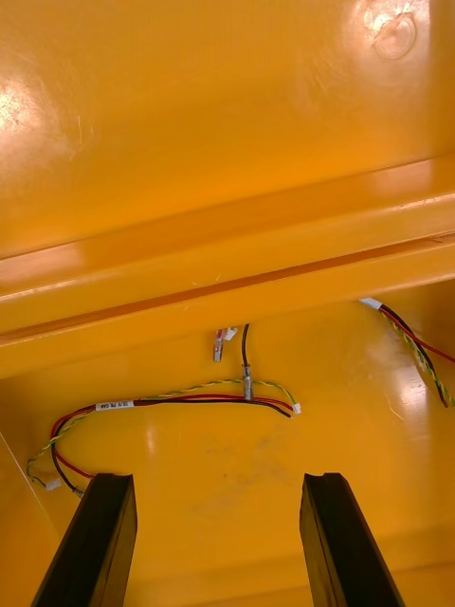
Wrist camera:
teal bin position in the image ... Can't see any teal bin.
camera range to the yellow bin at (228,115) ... 17.6 cm.
